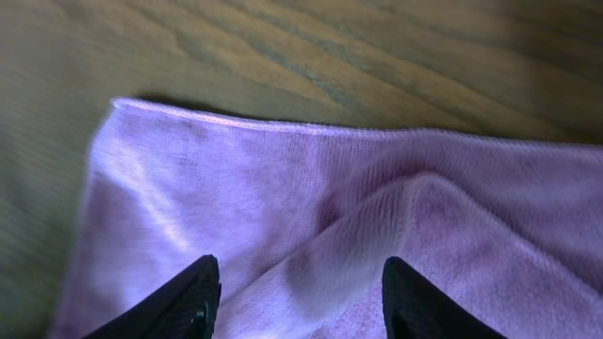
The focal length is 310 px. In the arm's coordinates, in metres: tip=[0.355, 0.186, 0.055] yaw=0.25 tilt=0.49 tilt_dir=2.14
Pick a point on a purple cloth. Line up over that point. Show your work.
Purple cloth: pixel (304, 201)
Going straight down, the gripper lands at: (320, 239)
Offset right in the picture: about -0.008 m
Offset up in the picture: about 0.020 m
Picture right, in the arm's axes = (cos(yaw), sin(yaw)) = (cos(0.25), sin(0.25)) = (0.969, 0.247)
Picture up, in the arm's axes = (-sin(yaw), cos(yaw)) = (-0.247, 0.969)
Move = offset right * picture right + offset up * picture up = -0.008 * (0.969, 0.247) + 0.020 * (-0.247, 0.969) = (-0.013, 0.017) m
New position = tip + move = (0.355, 0.186) + (-0.013, 0.017) = (0.342, 0.203) m
Distance to move = sqrt((-0.013)^2 + 0.017^2) = 0.021 m
Already lined up (within 0.02 m)? 0.021 >= 0.02, so no
